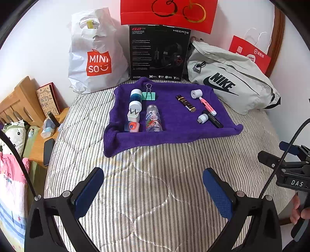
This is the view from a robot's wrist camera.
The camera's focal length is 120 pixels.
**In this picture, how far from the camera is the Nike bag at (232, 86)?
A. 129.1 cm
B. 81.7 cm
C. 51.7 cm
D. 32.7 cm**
D. 32.7 cm

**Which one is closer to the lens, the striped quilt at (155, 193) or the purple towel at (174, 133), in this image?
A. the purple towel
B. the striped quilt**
B. the striped quilt

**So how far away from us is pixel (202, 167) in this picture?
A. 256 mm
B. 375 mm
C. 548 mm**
A. 256 mm

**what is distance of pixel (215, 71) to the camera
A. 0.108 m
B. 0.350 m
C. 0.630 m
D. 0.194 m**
B. 0.350 m

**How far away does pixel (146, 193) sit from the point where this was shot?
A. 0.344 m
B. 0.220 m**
B. 0.220 m

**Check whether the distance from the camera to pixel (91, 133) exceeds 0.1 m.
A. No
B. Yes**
B. Yes

